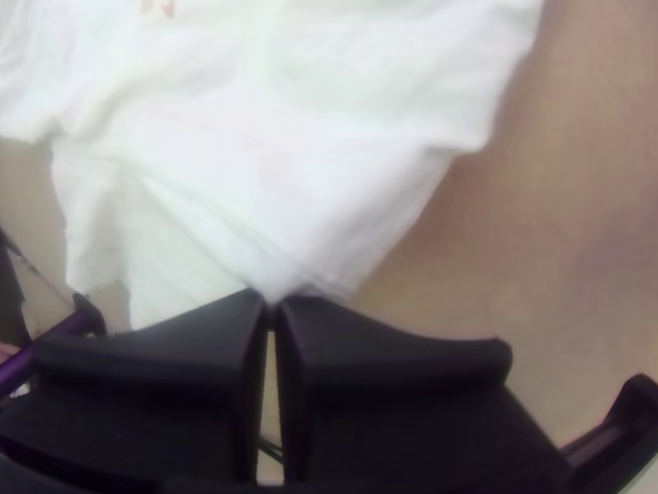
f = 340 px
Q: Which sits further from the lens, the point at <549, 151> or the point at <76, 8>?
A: The point at <76, 8>
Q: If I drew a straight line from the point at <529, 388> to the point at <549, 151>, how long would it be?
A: 12.9 cm
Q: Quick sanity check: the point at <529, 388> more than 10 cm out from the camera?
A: Yep
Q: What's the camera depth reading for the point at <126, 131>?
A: 14.6 cm
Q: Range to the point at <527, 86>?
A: 9.7 cm
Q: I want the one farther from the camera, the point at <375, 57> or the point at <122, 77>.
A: The point at <122, 77>
